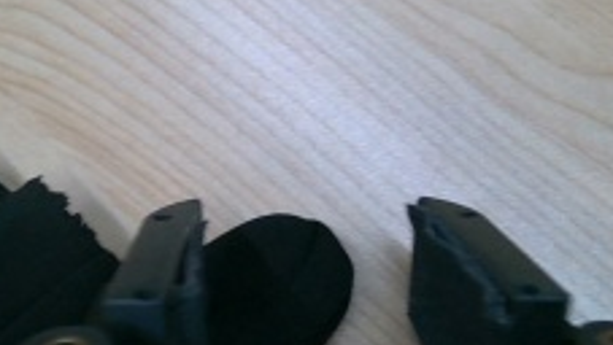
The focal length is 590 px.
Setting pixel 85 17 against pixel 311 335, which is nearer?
pixel 311 335

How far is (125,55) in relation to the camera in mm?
132

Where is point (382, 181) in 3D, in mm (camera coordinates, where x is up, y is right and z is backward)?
(-2, 15, -120)

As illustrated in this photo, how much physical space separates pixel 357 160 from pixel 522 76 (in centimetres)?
4.0

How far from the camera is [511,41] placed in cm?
13.2

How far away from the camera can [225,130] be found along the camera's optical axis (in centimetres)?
12.5

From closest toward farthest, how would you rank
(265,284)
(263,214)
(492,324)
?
1. (492,324)
2. (265,284)
3. (263,214)

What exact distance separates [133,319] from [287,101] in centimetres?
7.1

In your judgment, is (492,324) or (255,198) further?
(255,198)

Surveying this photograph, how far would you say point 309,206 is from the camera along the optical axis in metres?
0.118

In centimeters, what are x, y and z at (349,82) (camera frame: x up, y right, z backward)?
(1.9, 0.9, -12.9)

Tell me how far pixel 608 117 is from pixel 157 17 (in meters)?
0.100

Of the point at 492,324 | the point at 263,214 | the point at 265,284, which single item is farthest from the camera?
the point at 263,214

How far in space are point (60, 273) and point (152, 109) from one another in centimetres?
4.6

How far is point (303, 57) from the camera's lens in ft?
0.431

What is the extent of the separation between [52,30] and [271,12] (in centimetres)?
5.1

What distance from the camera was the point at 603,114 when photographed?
0.412 ft

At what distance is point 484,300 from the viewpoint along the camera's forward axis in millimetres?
70

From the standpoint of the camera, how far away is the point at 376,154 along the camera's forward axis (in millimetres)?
122

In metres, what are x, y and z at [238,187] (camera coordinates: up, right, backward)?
(-0.003, -0.014, -0.120)

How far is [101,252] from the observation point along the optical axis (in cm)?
9.6
